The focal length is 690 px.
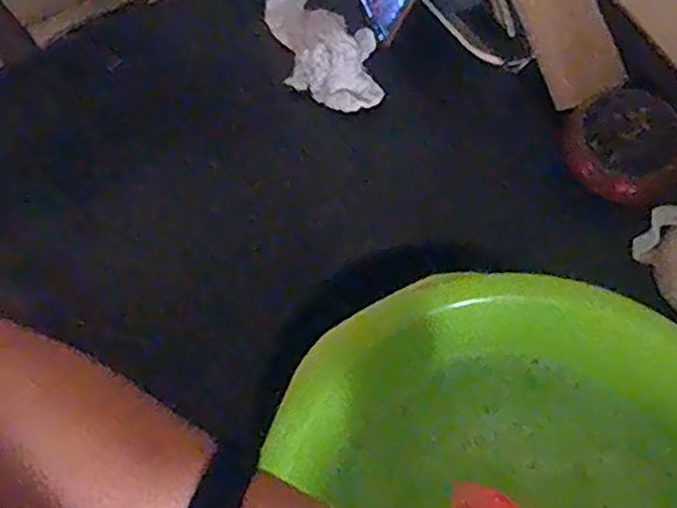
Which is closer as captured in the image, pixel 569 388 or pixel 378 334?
pixel 378 334

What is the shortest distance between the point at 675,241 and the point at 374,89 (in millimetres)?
262

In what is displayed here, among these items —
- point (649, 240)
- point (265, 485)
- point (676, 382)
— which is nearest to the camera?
point (265, 485)

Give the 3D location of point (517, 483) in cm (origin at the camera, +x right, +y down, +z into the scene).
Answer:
(14.4, 18.4, 55.7)

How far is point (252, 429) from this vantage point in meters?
0.486

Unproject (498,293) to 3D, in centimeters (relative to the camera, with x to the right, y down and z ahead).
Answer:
(11.9, 2.9, 50.5)

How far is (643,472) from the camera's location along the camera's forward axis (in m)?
0.521

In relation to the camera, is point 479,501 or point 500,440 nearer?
point 479,501

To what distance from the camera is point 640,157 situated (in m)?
0.499

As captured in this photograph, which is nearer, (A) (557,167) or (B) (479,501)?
(B) (479,501)

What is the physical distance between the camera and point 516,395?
0.568 meters

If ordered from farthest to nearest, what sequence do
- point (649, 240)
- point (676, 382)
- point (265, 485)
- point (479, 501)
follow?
point (676, 382) → point (649, 240) → point (479, 501) → point (265, 485)

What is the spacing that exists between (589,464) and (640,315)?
123 millimetres

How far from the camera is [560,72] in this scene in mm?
547

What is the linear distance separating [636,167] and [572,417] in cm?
20.5

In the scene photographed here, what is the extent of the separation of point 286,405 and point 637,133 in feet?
1.061

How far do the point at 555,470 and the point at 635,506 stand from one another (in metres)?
0.062

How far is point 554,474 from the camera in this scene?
1.803ft

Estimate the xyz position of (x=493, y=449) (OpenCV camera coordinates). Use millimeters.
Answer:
(127, 159, 567)

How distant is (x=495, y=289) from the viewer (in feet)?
1.659

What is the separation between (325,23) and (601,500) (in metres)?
0.460

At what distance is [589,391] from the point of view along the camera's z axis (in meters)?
0.549

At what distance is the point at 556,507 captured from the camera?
21.35 inches
